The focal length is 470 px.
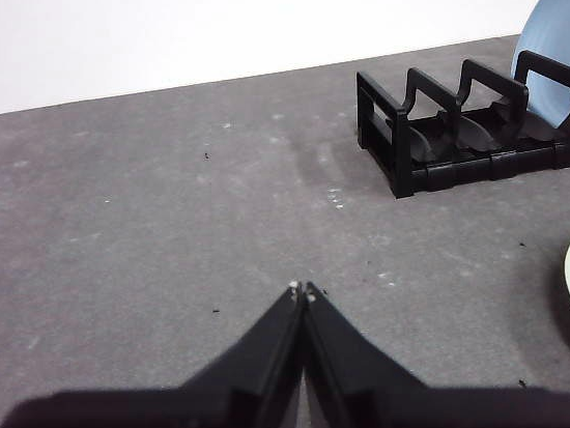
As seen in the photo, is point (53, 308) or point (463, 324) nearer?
point (463, 324)

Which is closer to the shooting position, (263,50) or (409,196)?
(409,196)

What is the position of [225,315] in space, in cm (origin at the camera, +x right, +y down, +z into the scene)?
(-3.9, 6.6, 30.9)

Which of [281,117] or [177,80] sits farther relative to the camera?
[177,80]

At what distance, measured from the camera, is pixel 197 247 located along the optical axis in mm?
375

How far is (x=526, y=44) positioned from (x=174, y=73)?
1.653ft

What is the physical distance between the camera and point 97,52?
716 mm

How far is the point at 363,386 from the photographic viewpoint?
79 millimetres

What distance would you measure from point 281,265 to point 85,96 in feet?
1.810

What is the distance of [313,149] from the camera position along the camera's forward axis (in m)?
0.503

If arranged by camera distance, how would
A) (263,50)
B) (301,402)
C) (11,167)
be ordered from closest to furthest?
(301,402)
(11,167)
(263,50)

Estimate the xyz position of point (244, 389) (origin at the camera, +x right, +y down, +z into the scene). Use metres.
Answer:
(-0.007, 0.029, 0.079)

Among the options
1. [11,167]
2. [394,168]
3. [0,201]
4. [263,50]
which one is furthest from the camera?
[263,50]

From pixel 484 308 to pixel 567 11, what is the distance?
1.198ft

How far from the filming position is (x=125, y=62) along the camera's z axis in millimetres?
730

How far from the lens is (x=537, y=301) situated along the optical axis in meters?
0.290

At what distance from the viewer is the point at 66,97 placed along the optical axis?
0.742 metres

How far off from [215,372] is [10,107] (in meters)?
0.792

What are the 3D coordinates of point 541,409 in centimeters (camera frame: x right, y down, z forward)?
(2.9, 2.2, 5.3)

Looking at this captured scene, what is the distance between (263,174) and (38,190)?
231mm

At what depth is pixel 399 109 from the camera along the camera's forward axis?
36.9 cm

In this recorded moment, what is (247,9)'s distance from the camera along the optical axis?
28.35 inches

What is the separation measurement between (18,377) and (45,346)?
2.4 centimetres
